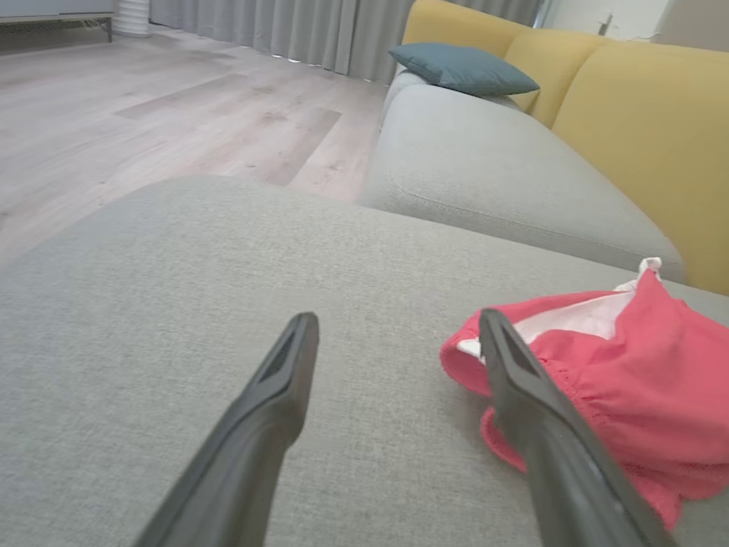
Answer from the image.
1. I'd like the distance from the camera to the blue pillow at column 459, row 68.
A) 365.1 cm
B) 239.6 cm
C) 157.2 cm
C
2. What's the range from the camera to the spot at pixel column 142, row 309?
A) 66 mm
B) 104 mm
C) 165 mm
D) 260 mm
D
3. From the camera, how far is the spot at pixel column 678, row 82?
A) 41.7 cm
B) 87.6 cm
B
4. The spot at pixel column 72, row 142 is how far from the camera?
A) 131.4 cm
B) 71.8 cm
A
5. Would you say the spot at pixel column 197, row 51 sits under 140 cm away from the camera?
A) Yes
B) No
B
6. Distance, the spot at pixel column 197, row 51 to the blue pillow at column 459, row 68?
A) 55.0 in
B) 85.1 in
B
